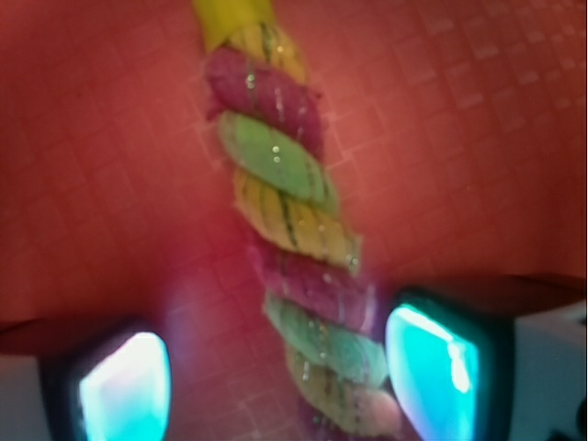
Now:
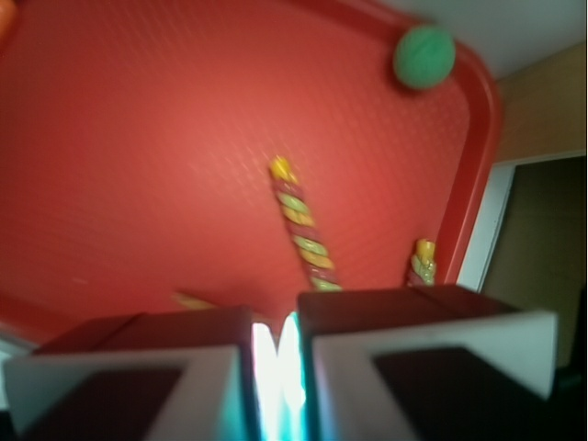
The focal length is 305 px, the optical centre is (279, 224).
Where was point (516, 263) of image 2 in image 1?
out of view
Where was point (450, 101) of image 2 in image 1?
out of view
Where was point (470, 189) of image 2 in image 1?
out of view
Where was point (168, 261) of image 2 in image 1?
out of view
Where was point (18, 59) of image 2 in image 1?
out of view
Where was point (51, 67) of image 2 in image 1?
out of view
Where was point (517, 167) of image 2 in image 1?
out of view
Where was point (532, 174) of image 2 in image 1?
out of view
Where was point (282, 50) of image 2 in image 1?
out of view
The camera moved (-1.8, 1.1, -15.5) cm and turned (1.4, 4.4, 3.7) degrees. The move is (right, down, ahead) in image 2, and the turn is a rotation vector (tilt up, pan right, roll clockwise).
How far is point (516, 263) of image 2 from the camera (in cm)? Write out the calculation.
Match in image 1: out of view, so can't triangulate
Depth by eye ≈ 22.7 cm
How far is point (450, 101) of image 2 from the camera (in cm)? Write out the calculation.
Match in image 1: out of view, so can't triangulate
Depth by eye ≈ 23.0 cm
